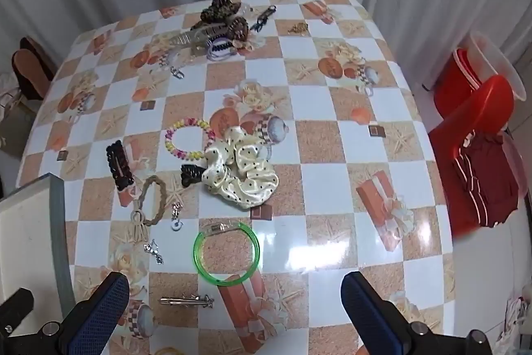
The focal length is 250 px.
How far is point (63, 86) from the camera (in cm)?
42.1
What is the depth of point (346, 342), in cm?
24.0
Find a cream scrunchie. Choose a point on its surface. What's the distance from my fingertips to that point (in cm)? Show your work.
Where the fingertips would meet: pixel (236, 272), depth ≈ 12.9 cm
Cream scrunchie: pixel (244, 179), depth ≈ 29.5 cm
Forward = object depth − fingertip depth = 29.5 − 12.9 = 16.6 cm
Right of the fingertips ≈ 1.1 cm
Down from the fingertips ≈ -6.3 cm
Straight-line distance = √(forward² + right² + down²) = √(16.6² + 1.1² + (-6.3)²) = 17.8 cm
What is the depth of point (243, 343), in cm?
25.7
